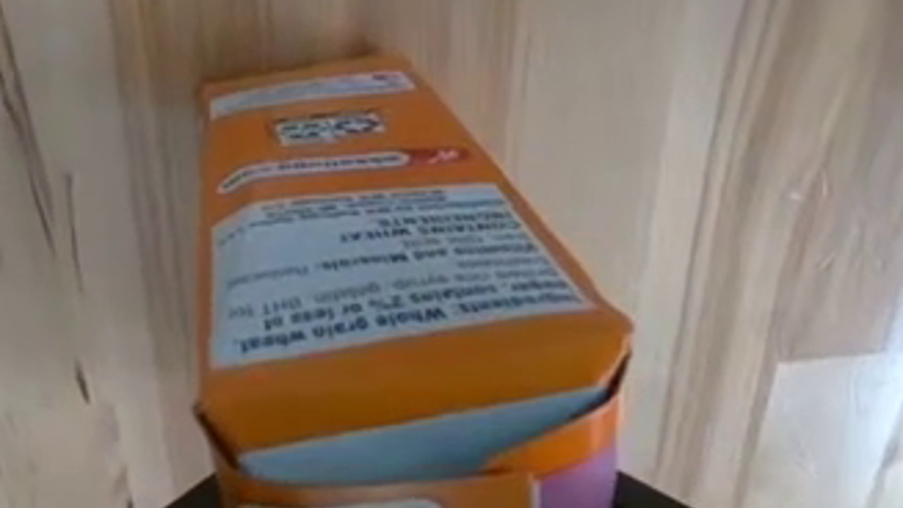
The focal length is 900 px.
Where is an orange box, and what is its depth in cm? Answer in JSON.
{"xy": [418, 338], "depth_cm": 8.3}
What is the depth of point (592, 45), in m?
0.192
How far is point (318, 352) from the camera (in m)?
0.083
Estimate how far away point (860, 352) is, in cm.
24.8
